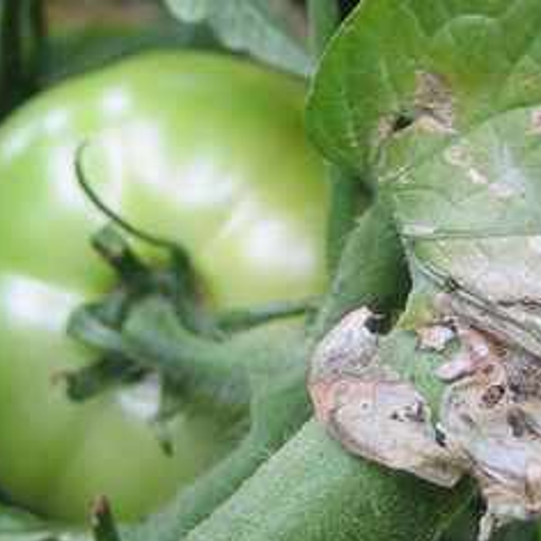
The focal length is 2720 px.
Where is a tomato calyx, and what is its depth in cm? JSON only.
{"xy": [159, 324], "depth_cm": 36.0}
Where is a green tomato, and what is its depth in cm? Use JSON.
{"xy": [44, 264], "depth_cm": 37.2}
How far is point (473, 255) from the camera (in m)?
0.29
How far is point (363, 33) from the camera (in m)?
0.29
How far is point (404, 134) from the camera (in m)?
0.29
